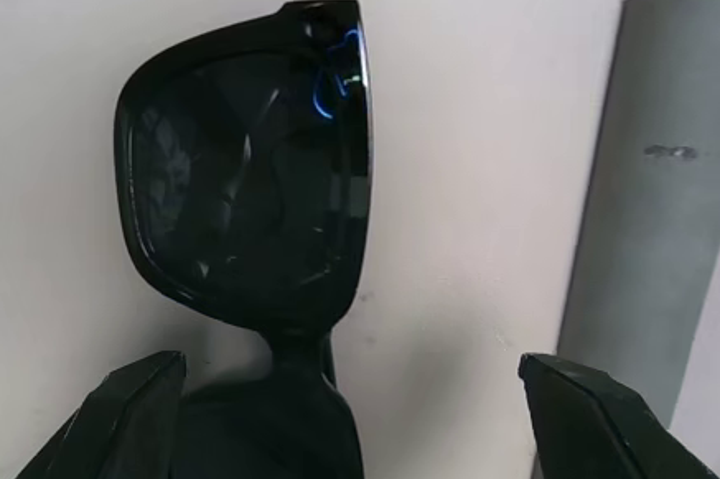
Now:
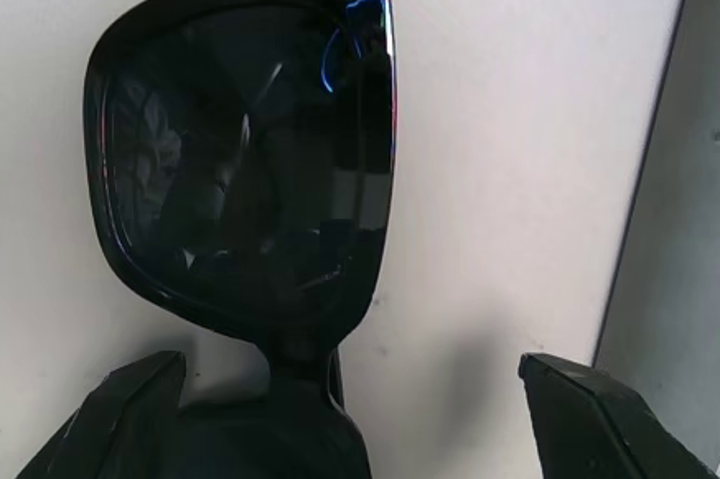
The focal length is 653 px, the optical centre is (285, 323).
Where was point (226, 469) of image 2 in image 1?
[235, 443]
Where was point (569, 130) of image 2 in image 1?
[524, 147]
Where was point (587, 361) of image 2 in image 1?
[553, 349]
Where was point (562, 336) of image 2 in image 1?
[528, 327]
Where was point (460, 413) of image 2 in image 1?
[439, 395]
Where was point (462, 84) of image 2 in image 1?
[430, 111]
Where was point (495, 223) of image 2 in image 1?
[463, 227]
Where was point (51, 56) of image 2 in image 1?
[87, 96]
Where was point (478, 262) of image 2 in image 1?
[450, 262]
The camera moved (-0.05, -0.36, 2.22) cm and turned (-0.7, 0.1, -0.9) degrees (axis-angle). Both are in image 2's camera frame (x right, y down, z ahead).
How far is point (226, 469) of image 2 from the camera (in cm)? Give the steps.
Same point in image 1: (235, 443)
Lens distortion: small
With the camera's turn undone = (235, 443) rotated by (0.7, -0.1, 0.9) degrees = (232, 434)
Shift in y = 434 − 469 = -35 px
Pixels from centre = 434 − 323 = 111 px
Depth = (focal length × move down − pixels from centre × move ahead) ÷ shift = (653 × (-0.36) − 111 × 2.22) ÷ (-35) = (-235.08 − 246.42) ÷ (-35) = -481.5 ÷ (-35) = 13.8 cm
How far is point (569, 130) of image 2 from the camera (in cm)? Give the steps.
Same point in image 1: (524, 147)
Lens distortion: small
With the camera's turn undone = (524, 147) rotated by (0.7, -0.1, 0.9) degrees = (526, 142)
Shift in x = 526 − 569 = -43 px
Pixels from centre = 526 − 285 = 241 px
Depth = (focal length × move right − pixels from centre × move ahead) ÷ shift = (653 × (-0.05) − 241 × 2.22) ÷ (-43) = (-32.65 − 535.02) ÷ (-43) = -567.67 ÷ (-43) = 13.2 cm
